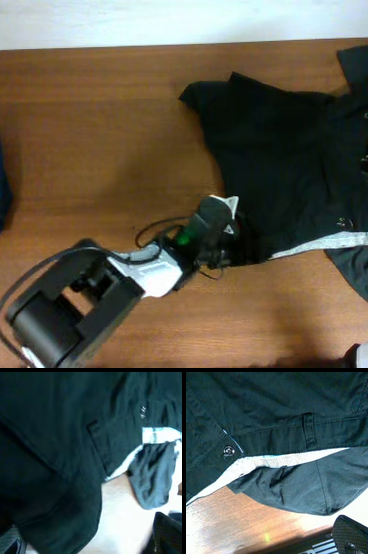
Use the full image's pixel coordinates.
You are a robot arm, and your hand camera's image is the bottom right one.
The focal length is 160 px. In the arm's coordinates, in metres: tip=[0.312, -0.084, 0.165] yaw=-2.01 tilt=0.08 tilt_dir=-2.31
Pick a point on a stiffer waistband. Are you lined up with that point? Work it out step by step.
Stiffer waistband: at (309, 425)
Where the gripper would land: (248, 438)
Gap right in the image ≈ 0.082 m
Gap up in the image ≈ 0.022 m
Image right, in the arm's axes = (cos(yaw), sin(yaw)) = (cos(-2.01), sin(-2.01)) = (-0.425, -0.905)
Image up, in the arm's axes = (-sin(yaw), cos(yaw)) = (0.905, -0.425)
Move = gap right × image right + gap up × image up = 0.082 × (-0.425, -0.905) + 0.022 × (0.905, -0.425) = (-0.015, -0.084) m
New position = tip + move = (0.312, -0.084) + (-0.015, -0.084) = (0.297, -0.168) m
Distance to move = √((-0.015)² + (-0.084)²) = 0.085 m
Lined up (within 0.02 m)? 0.085 ≥ 0.02, so no
